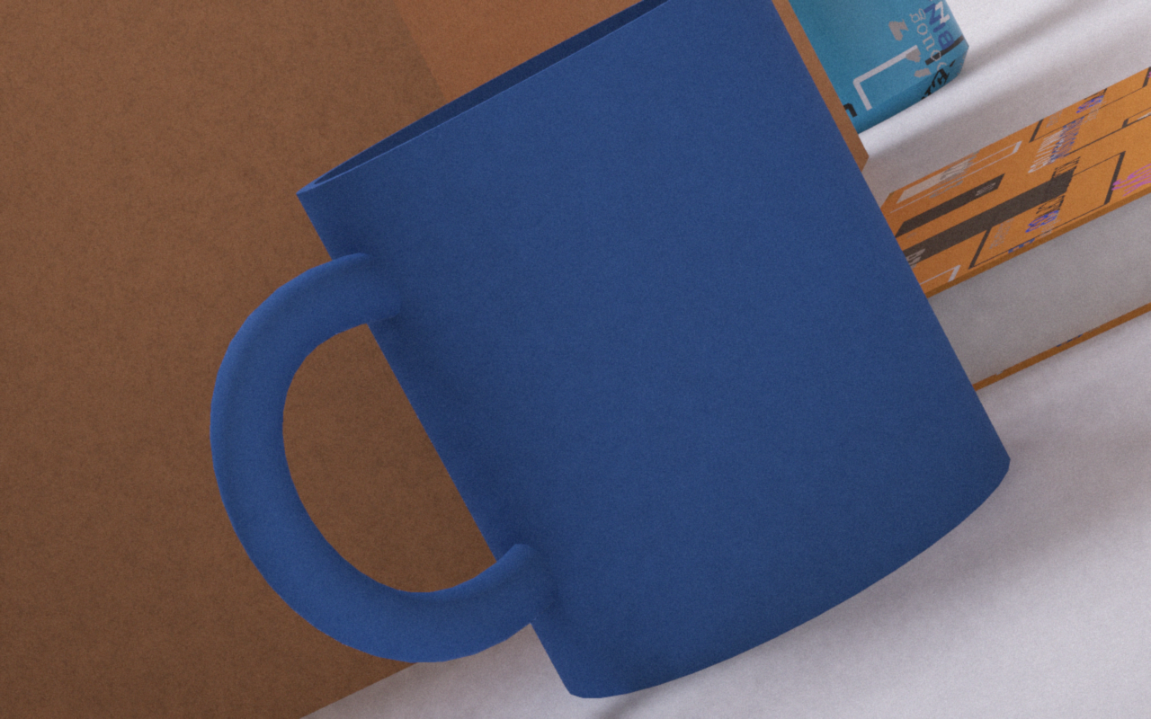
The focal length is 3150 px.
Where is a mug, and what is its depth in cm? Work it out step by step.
Pixel: (621, 359)
Edge pixels: (249, 557), (887, 225)
Size in pixels = sqrt((887 - 249)**2 + (557 - 225)**2) = 719 px
Real size ~ 10.4 cm
Depth = focal length * real size / size in pixels = 3150 * 10.4 / 719 = 45.6 cm
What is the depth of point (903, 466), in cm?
44.0
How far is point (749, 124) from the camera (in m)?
0.436
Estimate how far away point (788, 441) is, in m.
0.433
